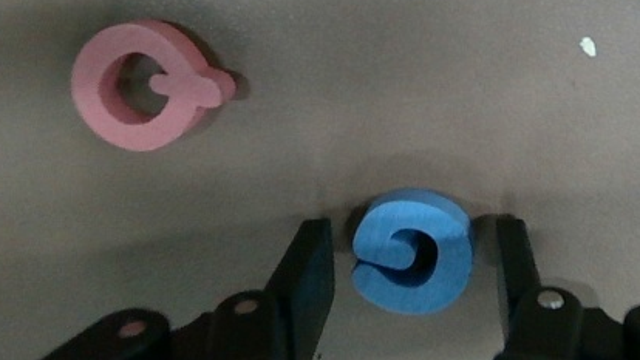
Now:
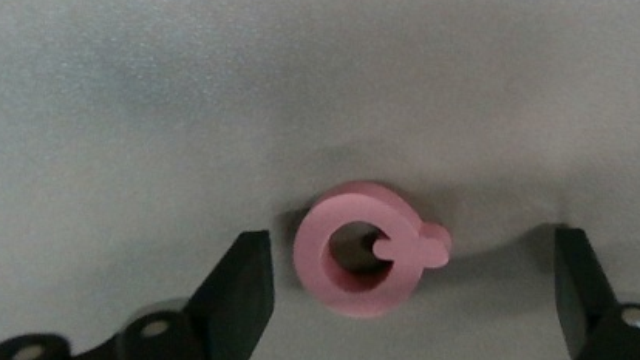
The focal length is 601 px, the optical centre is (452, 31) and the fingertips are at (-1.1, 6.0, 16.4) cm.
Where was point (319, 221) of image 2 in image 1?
[103, 44]
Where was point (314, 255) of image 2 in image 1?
[91, 75]
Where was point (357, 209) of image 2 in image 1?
[139, 40]
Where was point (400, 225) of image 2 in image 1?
[177, 61]
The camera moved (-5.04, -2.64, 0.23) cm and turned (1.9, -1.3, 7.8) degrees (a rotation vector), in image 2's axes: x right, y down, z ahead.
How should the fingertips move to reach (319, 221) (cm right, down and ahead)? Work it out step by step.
In image 1: (103, 44)
Lens distortion: small
Corrected for the turn = (103, 44) rotated by (-1.9, 1.3, -7.8) degrees = (126, 109)
Disparity in x = 126 − 319 = -193 px
Pixels from centre = 126 − 452 = -326 px
Depth = (focal length × move right − pixels from centre × move ahead) ÷ disparity = (601 × (-5.04) − (-326) × 0.23) ÷ (-193) = (-3029.04 − (-74.98)) ÷ (-193) = -2954.06 ÷ (-193) = 15.3 cm
Right of the camera = (x − centre x) × depth ÷ focal length = (319 − 452) × 15.3 ÷ 601 = -3.4 cm
Down from the camera = (y − centre y) × depth ÷ focal length = (221 − 31) × 15.3 ÷ 601 = 4.8 cm
Offset = (right, down, depth) − fingertips = (-3.4, 4.8, 15.3) − (-1.1, 6.0, 16.4) = (-2.3, -1.2, -1.1) cm
Would closing now pinch that exact spot? maybe
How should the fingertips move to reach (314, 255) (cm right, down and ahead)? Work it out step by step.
In image 1: (91, 75)
Lens distortion: small
Corrected for the turn = (91, 75) rotated by (-1.9, 1.3, -7.8) degrees = (118, 142)
Disparity in x = 118 − 314 = -196 px
Pixels from centre = 118 − 452 = -334 px
Depth = (focal length × move right − pixels from centre × move ahead) ÷ disparity = (601 × (-5.04) − (-334) × 0.23) ÷ (-196) = (-3029.04 − (-76.82)) ÷ (-196) = -2952.22 ÷ (-196) = 15.1 cm
Right of the camera = (x − centre x) × depth ÷ focal length = (314 − 452) × 15.1 ÷ 601 = -3.5 cm
Down from the camera = (y − centre y) × depth ÷ focal length = (255 − 31) × 15.1 ÷ 601 = 5.6 cm
Offset = (right, down, depth) − fingertips = (-3.5, 5.6, 15.1) − (-1.1, 6.0, 16.4) = (-2.4, -0.4, -1.3) cm
Would closing now pinch that exact spot? maybe
